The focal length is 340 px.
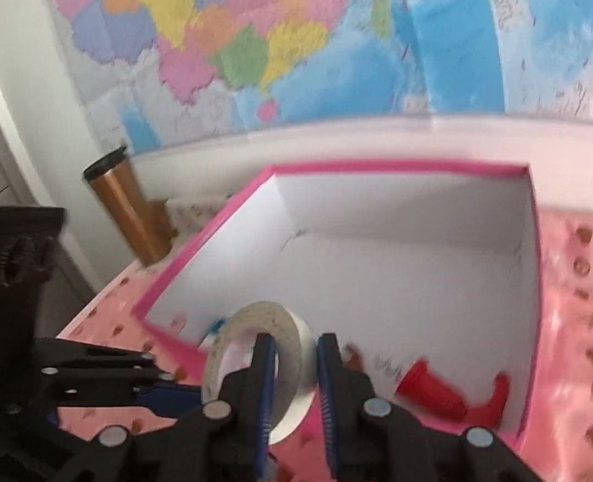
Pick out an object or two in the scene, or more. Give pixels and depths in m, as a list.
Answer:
- tape roll (292, 355): 0.114 m

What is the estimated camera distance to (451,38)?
24.3cm

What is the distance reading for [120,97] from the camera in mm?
531

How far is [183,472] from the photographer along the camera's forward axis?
0.180 ft

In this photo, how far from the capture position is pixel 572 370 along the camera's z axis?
19.0 centimetres

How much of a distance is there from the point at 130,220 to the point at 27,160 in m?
1.05

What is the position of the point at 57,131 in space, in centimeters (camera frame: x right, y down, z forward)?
(-69.4, -33.0, 77.1)

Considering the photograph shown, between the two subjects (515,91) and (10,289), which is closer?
(10,289)

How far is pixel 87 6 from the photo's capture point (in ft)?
1.38

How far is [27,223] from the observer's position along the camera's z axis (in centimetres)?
8.9

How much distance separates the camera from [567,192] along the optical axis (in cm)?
25.9

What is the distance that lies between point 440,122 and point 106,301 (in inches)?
20.85

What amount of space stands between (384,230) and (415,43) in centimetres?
20.8

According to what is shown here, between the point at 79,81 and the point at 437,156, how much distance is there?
2.355 feet

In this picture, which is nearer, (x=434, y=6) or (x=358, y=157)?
(x=434, y=6)

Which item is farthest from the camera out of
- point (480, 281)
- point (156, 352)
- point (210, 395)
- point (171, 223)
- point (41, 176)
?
point (41, 176)

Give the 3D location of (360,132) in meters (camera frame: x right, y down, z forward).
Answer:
(0.070, -0.120, 0.357)

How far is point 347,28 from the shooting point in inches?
11.30
